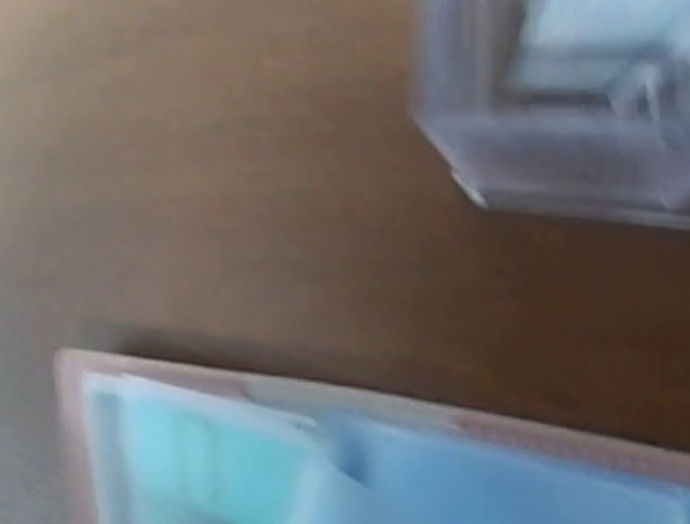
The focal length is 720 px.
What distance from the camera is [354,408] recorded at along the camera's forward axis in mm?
128

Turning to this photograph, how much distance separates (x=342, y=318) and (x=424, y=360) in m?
0.018

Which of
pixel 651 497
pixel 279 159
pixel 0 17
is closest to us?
pixel 651 497

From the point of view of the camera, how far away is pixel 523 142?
111 millimetres

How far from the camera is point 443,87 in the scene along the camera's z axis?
119mm

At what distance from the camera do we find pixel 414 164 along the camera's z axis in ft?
0.399

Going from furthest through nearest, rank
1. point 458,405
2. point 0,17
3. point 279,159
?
point 0,17
point 279,159
point 458,405

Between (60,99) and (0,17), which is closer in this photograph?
(60,99)

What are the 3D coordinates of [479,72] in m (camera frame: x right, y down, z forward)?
(0.022, -0.032, 0.115)

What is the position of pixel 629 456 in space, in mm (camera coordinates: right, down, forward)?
(43, 28, 100)

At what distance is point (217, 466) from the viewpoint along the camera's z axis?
14.4 cm

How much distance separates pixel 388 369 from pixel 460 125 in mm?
44

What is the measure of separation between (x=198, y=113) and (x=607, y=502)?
111 millimetres

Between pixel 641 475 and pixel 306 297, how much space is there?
6.8cm

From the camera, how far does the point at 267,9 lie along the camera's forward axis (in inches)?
5.51

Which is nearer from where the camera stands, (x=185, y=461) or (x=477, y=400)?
(x=477, y=400)

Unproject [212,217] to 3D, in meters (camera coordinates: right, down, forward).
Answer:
(-0.027, -0.010, 0.148)

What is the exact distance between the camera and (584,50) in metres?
0.104

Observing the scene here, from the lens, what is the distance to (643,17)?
98 mm

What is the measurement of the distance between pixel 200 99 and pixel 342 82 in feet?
0.119

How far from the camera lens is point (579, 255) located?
106 millimetres

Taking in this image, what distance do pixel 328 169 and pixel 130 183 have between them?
5.7 centimetres
